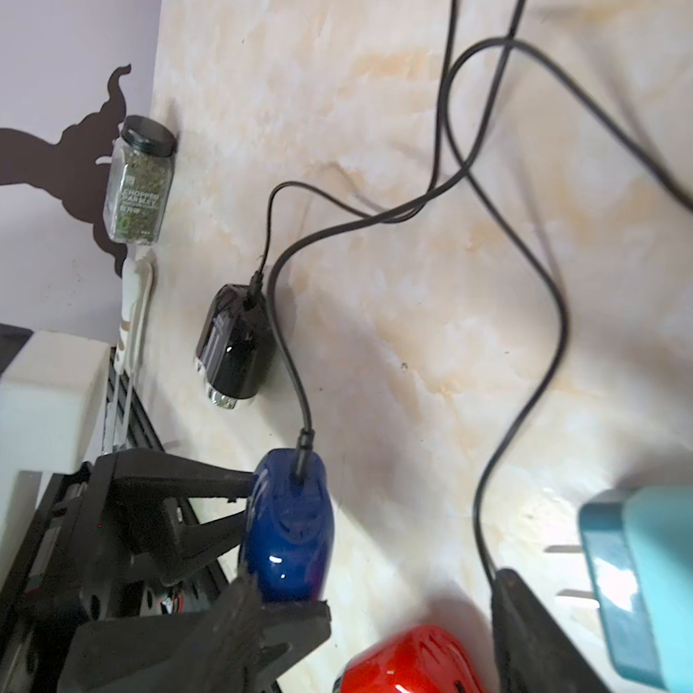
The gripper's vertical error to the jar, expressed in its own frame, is 3.0 cm up.
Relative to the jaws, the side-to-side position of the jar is 22.1 cm to the left.
